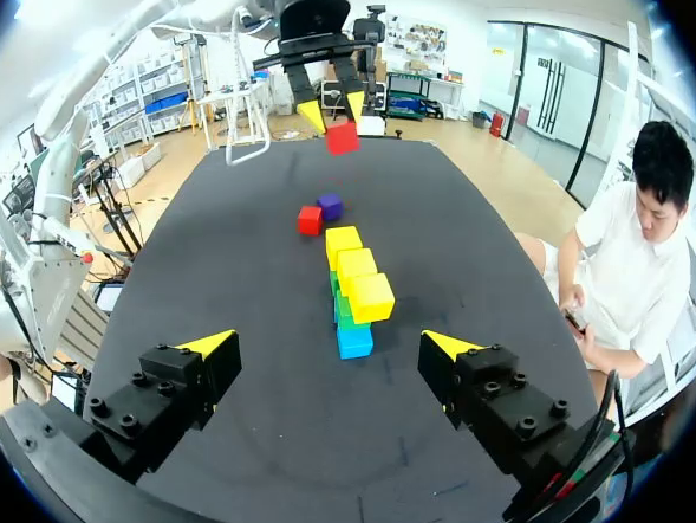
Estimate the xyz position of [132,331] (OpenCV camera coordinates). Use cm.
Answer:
(-28.4, 10.0, 23.1)

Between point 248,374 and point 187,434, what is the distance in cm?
10.1

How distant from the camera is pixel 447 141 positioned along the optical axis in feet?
9.477

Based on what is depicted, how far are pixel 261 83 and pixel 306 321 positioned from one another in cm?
264.2

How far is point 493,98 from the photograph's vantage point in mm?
3330

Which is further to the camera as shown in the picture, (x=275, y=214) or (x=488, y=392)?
(x=275, y=214)

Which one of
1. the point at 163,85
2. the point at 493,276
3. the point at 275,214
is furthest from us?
the point at 163,85

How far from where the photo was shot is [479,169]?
2.367 meters

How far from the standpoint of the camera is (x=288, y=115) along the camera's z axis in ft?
11.098

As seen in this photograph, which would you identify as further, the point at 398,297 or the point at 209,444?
the point at 398,297

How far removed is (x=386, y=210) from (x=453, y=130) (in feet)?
12.359

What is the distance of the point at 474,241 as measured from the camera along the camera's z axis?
37.5 cm

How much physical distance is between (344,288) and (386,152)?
49.5 centimetres

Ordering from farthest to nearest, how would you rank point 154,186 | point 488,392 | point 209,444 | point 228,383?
point 154,186 > point 209,444 > point 228,383 > point 488,392

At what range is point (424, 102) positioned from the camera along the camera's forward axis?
3.316 meters

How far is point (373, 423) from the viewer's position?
199 millimetres

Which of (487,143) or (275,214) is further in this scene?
(487,143)

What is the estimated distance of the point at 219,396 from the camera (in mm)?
79

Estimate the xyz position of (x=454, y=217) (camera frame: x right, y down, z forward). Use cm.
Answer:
(19.2, -7.8, 41.7)

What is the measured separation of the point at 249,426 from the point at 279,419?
0.031 meters

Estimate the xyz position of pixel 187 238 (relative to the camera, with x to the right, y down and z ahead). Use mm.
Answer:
(-269, -35, 356)

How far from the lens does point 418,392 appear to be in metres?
0.220

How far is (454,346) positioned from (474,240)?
34.4 centimetres
